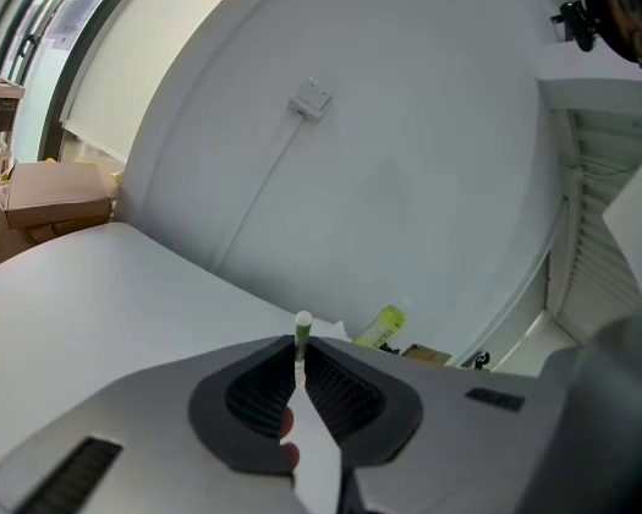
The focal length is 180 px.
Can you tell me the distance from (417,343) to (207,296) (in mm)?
1086

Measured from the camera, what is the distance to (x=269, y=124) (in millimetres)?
375

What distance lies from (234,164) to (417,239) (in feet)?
2.055

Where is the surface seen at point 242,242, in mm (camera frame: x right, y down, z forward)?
(-219, -39, 486)

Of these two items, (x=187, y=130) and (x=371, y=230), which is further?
(x=371, y=230)

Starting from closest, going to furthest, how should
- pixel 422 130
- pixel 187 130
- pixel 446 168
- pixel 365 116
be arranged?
pixel 187 130, pixel 365 116, pixel 422 130, pixel 446 168

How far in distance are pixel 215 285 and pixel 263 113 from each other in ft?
1.429

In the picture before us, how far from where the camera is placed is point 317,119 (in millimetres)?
386

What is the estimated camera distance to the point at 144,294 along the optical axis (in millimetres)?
245

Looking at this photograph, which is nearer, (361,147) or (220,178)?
(220,178)

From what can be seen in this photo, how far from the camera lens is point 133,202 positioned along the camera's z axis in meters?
0.340

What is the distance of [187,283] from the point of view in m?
0.338

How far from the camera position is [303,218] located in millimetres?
500

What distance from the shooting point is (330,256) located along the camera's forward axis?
569mm

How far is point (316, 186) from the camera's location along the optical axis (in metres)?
0.471

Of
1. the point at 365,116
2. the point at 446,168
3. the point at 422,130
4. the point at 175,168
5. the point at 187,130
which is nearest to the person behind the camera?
the point at 187,130

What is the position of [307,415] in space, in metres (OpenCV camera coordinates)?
(-0.017, 0.282, 0.270)

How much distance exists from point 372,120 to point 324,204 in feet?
0.885

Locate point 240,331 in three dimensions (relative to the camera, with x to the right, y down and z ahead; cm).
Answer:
(-16.0, 15.2, 33.7)

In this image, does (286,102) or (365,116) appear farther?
(365,116)

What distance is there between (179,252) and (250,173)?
0.313 metres

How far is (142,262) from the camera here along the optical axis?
11.30 inches

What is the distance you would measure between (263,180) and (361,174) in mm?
266
